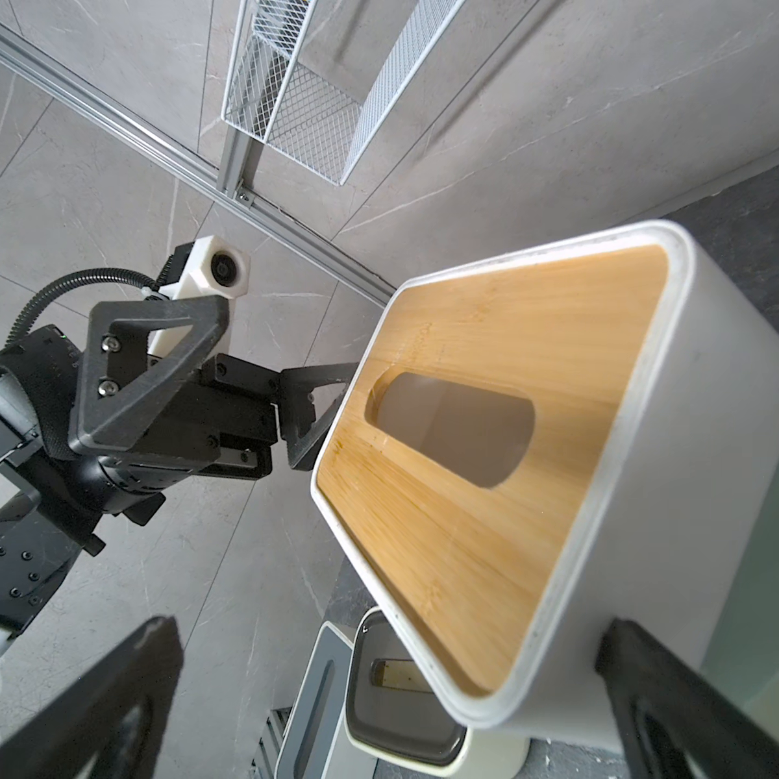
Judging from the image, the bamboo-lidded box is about 176 mm long.
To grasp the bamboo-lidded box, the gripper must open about 119 mm.
